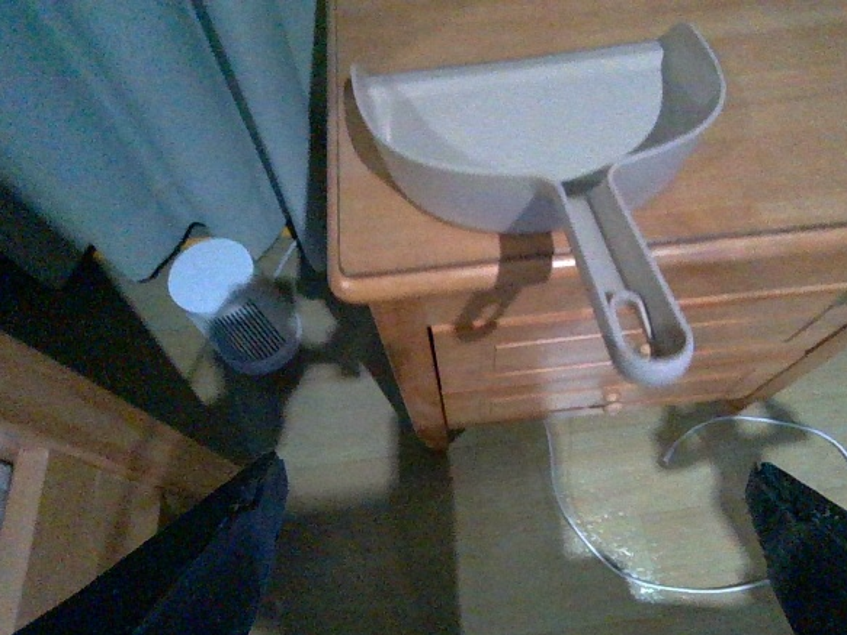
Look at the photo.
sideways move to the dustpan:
right: 6.1 cm
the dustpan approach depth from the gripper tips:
32.9 cm
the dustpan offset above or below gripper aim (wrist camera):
up: 0.2 cm
